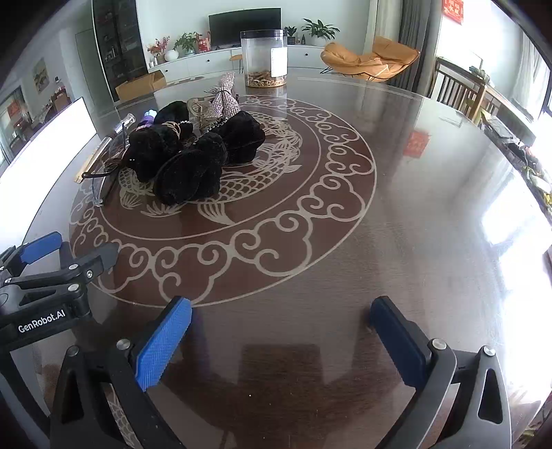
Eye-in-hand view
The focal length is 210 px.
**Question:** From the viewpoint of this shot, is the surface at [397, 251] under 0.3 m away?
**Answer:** yes

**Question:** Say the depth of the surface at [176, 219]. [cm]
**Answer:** 14.9 cm

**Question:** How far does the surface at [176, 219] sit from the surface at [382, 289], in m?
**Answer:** 0.152 m

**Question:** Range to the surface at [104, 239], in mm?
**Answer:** 139 mm

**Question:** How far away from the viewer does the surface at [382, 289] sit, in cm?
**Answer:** 11.7 cm

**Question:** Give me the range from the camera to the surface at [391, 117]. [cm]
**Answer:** 26.1 cm

